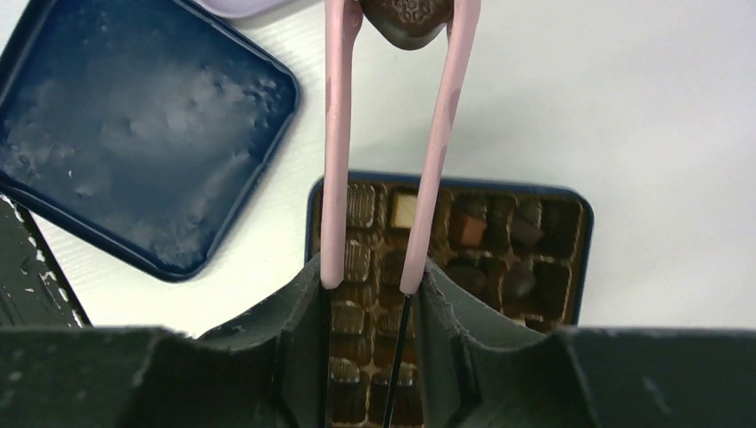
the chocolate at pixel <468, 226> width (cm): 2.4
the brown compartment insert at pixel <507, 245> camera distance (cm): 26.4
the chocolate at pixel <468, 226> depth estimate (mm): 263
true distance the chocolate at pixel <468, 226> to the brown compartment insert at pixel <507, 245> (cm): 3.0
